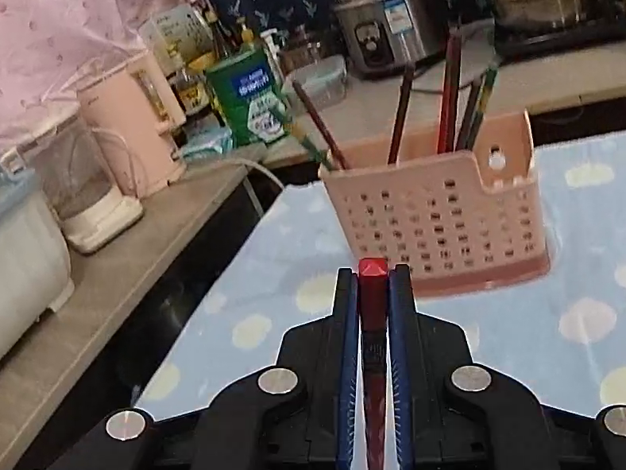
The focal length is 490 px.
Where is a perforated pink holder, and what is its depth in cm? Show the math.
Pixel: (461, 218)
Edges: (341, 224), (539, 195)
Size in pixels = √((539 - 341)² + (224 - 195)²) = 200 px
Real size ≈ 17.8 cm
Depth = focal length · real size / size in pixels = 490 · 17.8 / 200 = 43.6 cm
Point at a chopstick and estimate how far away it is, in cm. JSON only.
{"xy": [338, 157], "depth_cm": 46.4}
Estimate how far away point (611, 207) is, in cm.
47.7
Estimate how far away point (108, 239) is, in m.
0.716
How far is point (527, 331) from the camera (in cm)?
37.3
